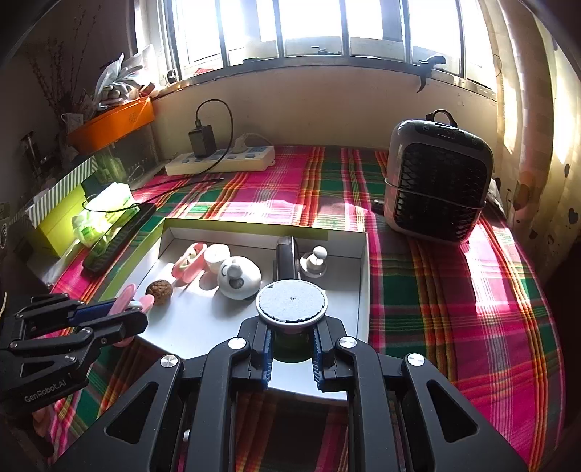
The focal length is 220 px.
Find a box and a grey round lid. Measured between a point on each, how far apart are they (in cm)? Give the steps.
Box: pixel (198, 318), depth ~ 18.6 cm
Grey round lid: pixel (285, 304), depth ~ 10.0 cm
Gap across the image ~ 9.1 cm
Depth gap = 18.6 - 10.0 = 8.6 cm
Distance = sqrt(gap across the image**2 + depth gap**2) = sqrt(9.1**2 + 8.6**2) = 12.5 cm
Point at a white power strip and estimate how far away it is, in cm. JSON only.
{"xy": [257, 158], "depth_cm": 39.3}
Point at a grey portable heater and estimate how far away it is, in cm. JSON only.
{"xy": [438, 166], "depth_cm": 16.9}
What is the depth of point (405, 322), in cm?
16.6
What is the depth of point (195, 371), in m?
0.067
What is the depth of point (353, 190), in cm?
33.0
